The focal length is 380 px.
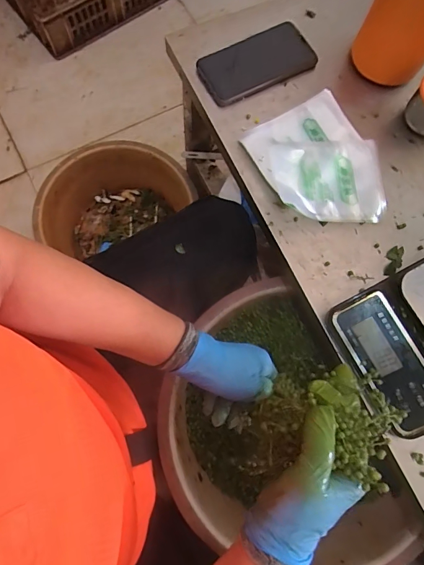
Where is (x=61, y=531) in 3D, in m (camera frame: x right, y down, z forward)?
(-0.091, 0.152, 0.229)

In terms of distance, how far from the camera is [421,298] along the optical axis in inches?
15.38

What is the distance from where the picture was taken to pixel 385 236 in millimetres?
460

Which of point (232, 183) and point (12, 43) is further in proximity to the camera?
point (12, 43)

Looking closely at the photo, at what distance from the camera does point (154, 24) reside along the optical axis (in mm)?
1173

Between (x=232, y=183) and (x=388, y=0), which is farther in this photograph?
(x=232, y=183)

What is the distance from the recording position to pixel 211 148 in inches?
29.39

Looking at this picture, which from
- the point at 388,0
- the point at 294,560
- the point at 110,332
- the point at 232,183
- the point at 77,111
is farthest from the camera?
the point at 77,111

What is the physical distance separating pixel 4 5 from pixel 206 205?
1.153m

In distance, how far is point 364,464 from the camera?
0.285 meters

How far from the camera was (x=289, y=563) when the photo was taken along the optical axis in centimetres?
27.3

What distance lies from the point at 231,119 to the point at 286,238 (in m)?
0.180

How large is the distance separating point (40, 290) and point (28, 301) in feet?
0.043

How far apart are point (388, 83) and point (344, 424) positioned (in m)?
0.479

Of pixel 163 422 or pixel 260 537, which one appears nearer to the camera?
pixel 260 537

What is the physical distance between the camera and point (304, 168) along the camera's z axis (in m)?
0.458

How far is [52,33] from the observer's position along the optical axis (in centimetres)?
102.8

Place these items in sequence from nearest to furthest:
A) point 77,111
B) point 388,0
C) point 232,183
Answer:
1. point 388,0
2. point 232,183
3. point 77,111

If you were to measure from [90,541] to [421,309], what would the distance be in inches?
14.11

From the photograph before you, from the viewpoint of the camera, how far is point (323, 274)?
17.45 inches

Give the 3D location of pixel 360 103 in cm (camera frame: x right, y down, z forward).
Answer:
(20.3, -24.5, 51.7)

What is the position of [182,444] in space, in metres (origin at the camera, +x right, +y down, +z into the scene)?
(-0.039, 0.213, 0.496)

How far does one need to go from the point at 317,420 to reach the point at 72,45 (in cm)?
120.8
